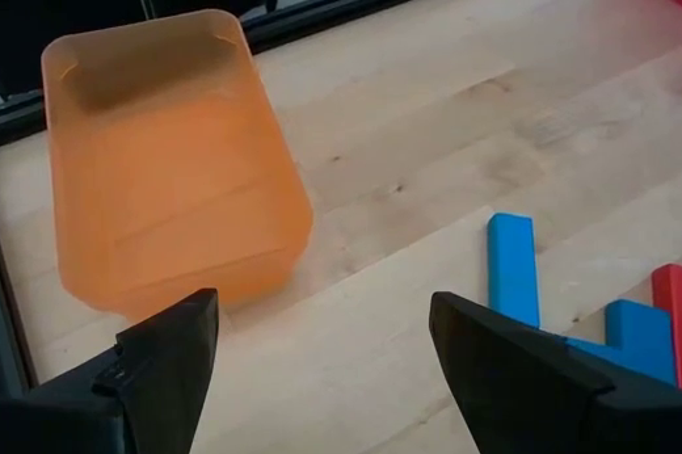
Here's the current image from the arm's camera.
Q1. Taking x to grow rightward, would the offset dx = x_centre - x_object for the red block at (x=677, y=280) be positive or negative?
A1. Negative

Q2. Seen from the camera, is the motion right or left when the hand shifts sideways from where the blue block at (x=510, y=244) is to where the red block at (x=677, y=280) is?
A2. Right

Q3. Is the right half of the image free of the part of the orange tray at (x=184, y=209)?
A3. Yes

